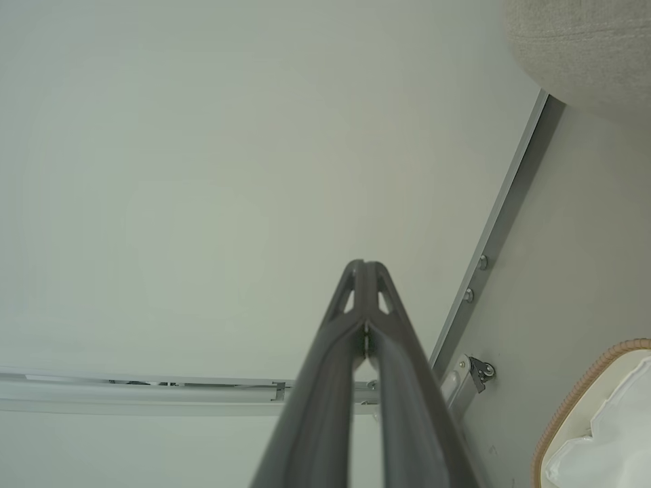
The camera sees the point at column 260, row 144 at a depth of 24.0 inches.
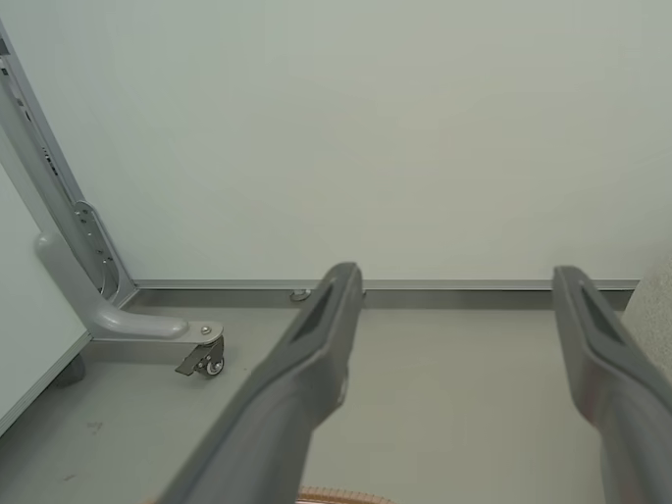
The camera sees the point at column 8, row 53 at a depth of 29.2 inches.
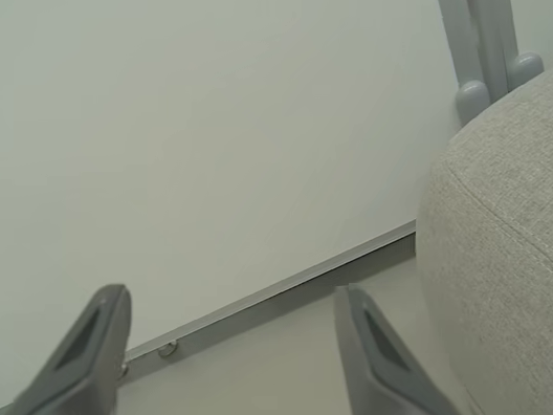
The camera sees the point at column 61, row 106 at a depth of 23.7 inches.
